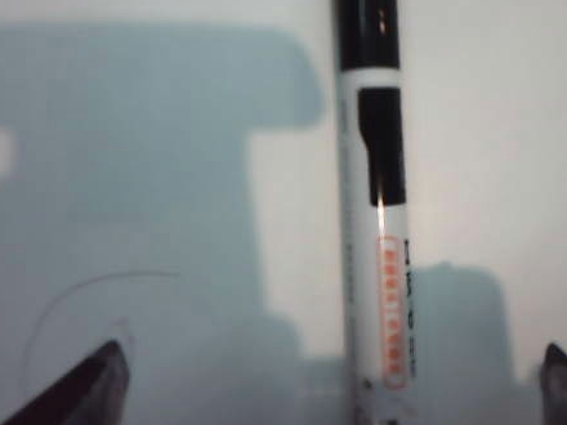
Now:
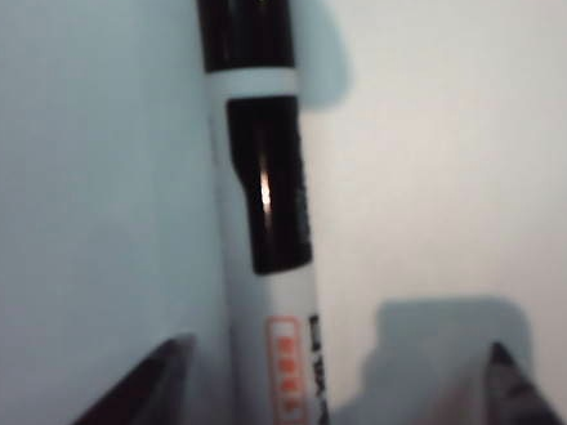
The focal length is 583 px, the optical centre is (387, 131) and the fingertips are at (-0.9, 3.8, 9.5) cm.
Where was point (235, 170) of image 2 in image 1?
[361, 136]
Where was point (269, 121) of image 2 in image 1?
[380, 106]
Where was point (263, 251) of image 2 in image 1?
[376, 191]
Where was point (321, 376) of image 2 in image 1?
[410, 283]
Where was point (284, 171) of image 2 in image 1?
[389, 140]
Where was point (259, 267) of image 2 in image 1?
[374, 201]
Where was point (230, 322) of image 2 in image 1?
[346, 242]
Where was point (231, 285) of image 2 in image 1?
[353, 213]
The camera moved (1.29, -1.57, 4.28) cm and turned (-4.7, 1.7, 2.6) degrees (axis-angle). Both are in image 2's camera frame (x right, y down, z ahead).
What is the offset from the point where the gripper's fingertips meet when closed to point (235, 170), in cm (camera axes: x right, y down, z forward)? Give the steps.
Same point in image 1: (361, 136)
Lens distortion: small
Corrected for the turn = (361, 136) rotated by (4.7, -1.7, -2.6) degrees = (343, 90)
Shift in x = 343 - 235 = 108 px
Pixels from centre = 343 - 387 = -44 px
Depth = (focal length * move right - pixels from centre * move ahead) / shift = (583 * 1.29 - (-44) * 4.28) / 108 = (752.07 - (-188.32)) / 108 = 940.39 / 108 = 8.7 cm
Right of the camera = (x - centre x) * depth / focal length = (235 - 387) * 8.7 / 583 = -2.3 cm
Down from the camera = (y - centre y) * depth / focal length = (170 - 131) * 8.7 / 583 = 0.6 cm
From the fingertips = (right, down, depth) - fingertips = (-2.3, 0.6, 8.7) - (-0.9, 3.8, 9.5) = (-1.4, -3.2, -0.8) cm
Between the fingers? no
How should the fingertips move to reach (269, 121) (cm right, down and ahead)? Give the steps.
Same point in image 1: (380, 106)
Lens distortion: small
Corrected for the turn = (380, 106) rotated by (4.7, -1.7, -2.6) degrees = (360, 59)
Shift in x = 360 - 269 = 91 px
Pixels from centre = 360 - 387 = -27 px
Depth = (focal length * move right - pixels from centre * move ahead) / shift = (583 * 1.29 - (-27) * 4.28) / 91 = (752.07 - (-115.56)) / 91 = 867.63 / 91 = 9.5 cm
Right of the camera = (x - centre x) * depth / focal length = (269 - 387) * 9.5 / 583 = -1.9 cm
Down from the camera = (y - centre y) * depth / focal length = (121 - 131) * 9.5 / 583 = -0.2 cm
From the fingertips = (right, down, depth) - fingertips = (-1.9, -0.2, 9.5) - (-0.9, 3.8, 9.5) = (-1.0, -4.0, 0.0) cm
Between the fingers? no
